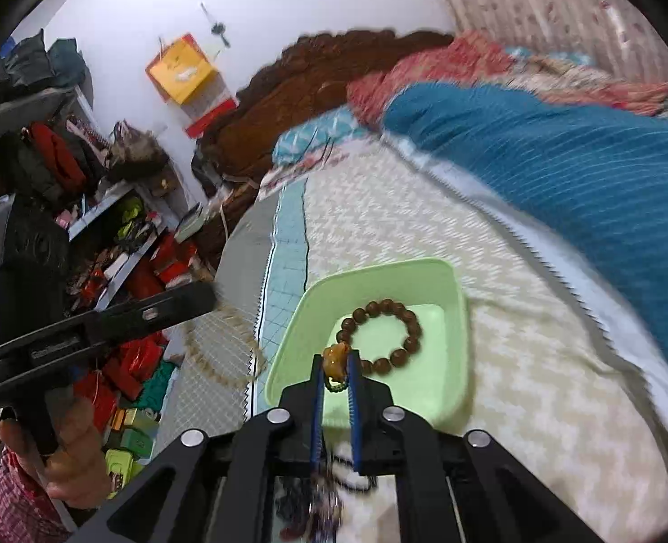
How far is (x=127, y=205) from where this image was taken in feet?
4.265

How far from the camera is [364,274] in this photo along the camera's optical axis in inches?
12.02

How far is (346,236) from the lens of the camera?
1.545ft

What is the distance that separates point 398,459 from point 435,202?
0.445 m

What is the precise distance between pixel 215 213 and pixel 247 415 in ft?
3.848

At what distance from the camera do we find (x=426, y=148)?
0.565 metres

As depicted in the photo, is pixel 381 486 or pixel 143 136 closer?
pixel 381 486

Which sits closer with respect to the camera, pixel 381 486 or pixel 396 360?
pixel 381 486

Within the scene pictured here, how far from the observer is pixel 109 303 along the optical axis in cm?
94.7

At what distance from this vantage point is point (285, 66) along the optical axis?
117.9cm

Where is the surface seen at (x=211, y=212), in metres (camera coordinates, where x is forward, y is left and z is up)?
(1.253, 0.601, 0.298)

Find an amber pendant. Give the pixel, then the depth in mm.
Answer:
(335, 363), 114 mm

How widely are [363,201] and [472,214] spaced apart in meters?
0.254

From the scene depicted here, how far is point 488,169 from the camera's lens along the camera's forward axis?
35.0cm

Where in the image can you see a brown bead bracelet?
(380, 332)

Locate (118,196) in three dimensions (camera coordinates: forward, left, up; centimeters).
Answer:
(115.2, 119.0, 44.8)

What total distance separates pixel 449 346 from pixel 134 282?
62.44 inches

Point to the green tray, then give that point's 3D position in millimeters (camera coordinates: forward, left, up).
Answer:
[457, 302], at (220, -106, -25)

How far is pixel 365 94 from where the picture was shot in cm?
101.2
